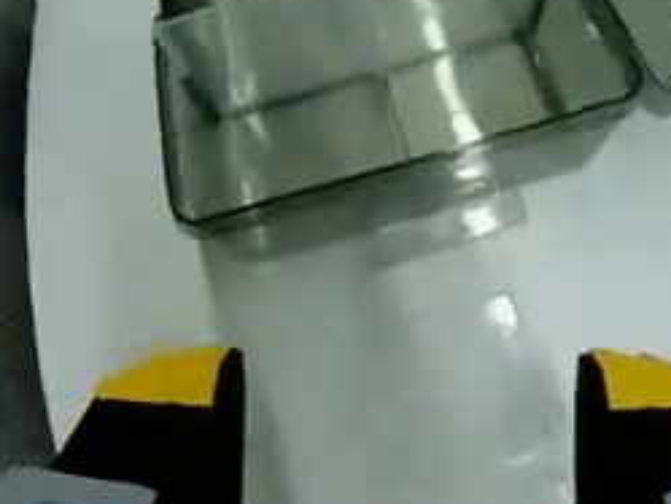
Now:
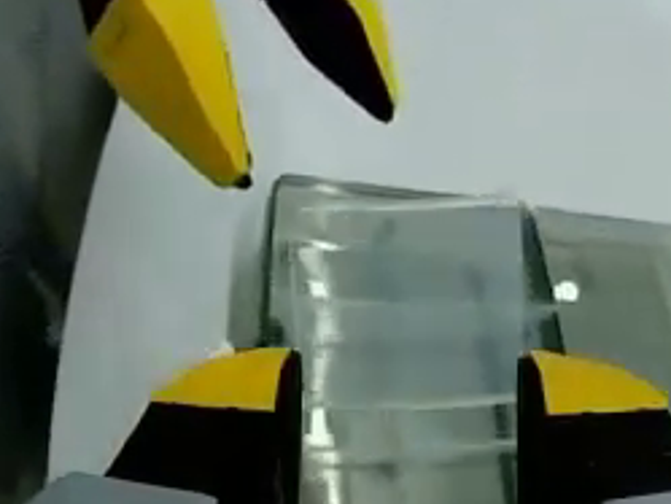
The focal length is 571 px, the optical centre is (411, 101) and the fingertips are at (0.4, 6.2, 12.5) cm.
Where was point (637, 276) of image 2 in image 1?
out of view
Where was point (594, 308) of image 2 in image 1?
out of view
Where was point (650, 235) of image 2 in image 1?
out of view
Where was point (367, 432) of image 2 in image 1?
[333, 49]
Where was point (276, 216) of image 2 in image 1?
out of view
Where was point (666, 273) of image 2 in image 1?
out of view
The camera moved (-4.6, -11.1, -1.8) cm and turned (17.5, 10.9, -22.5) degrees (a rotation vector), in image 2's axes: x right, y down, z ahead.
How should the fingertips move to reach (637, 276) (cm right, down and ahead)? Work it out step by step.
Same point in image 1: out of view, so can't triangulate
Depth ≈ 27.4 cm
Right of the camera ≈ 11.9 cm
Down from the camera ≈ 9.2 cm
Offset = (right, down, depth) − fingertips = (11.9, 9.2, 27.4) − (0.4, 6.2, 12.5) = (11.5, 3.0, 14.9) cm
Between the fingers? no
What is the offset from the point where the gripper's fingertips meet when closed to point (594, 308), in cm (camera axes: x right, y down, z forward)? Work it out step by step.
Same point in image 1: out of view, so can't triangulate
Depth ≈ 25.0 cm
Right of the camera ≈ 8.7 cm
Down from the camera ≈ 9.9 cm
Offset = (right, down, depth) − fingertips = (8.7, 9.9, 25.0) − (0.4, 6.2, 12.5) = (8.3, 3.7, 12.5) cm
Between the fingers? no
